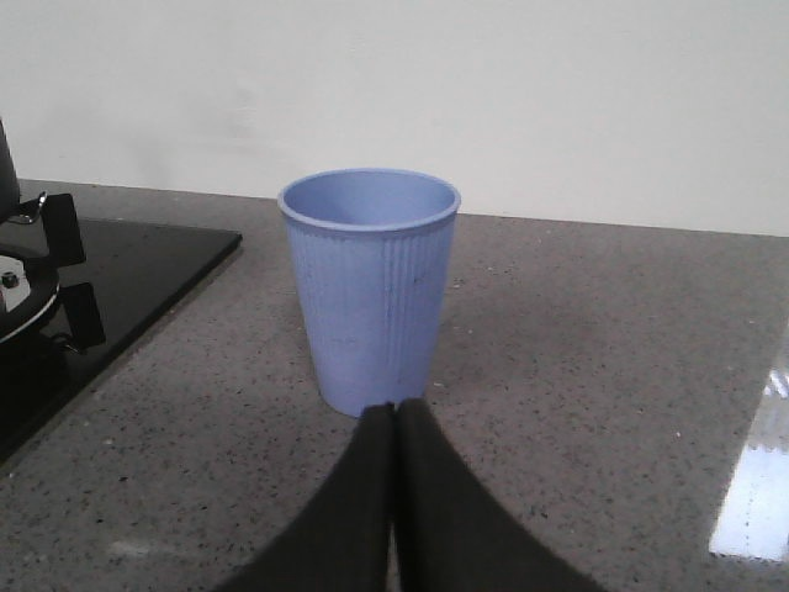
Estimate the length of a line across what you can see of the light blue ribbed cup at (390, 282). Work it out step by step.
Actual span ≈ 6.6 cm
Endpoints: (301, 302), (445, 271)
Span in pixels = √((445 − 301)² + (302 − 271)²) = 147 px
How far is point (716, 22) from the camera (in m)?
0.449
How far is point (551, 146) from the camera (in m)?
0.521
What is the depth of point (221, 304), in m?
0.402
